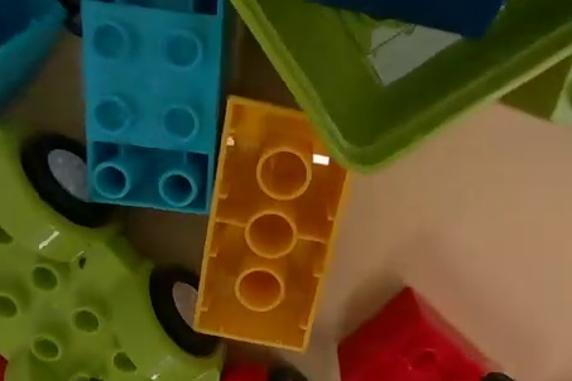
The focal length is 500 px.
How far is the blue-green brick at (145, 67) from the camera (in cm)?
11.8
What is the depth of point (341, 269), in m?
0.158
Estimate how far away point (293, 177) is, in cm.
12.7
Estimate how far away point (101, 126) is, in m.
0.117
